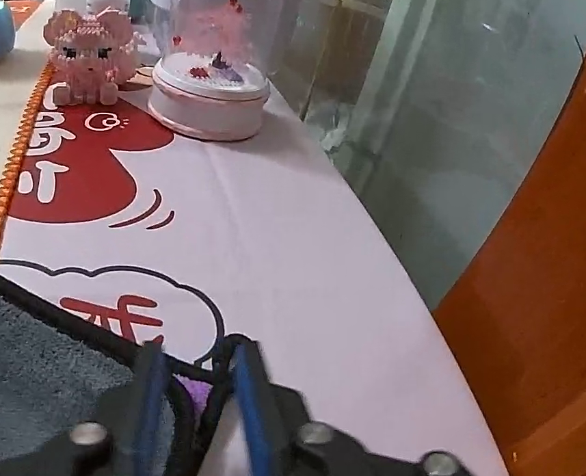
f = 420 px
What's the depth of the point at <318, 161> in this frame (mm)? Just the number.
371
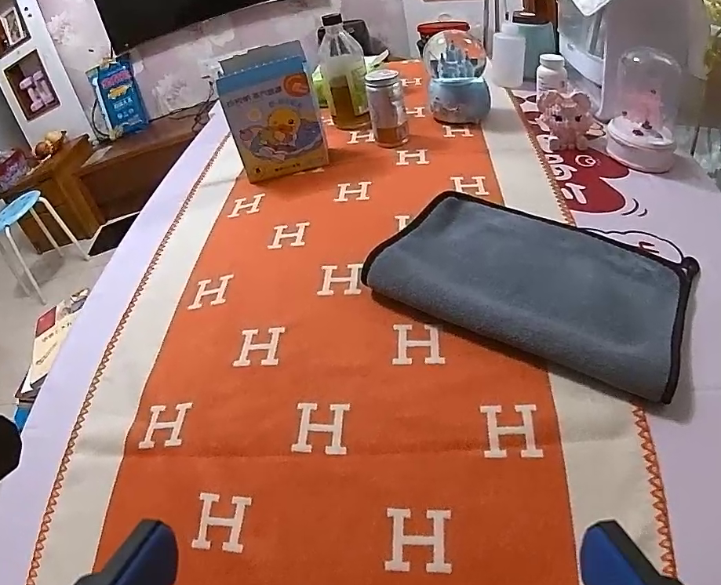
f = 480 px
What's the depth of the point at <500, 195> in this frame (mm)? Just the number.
570
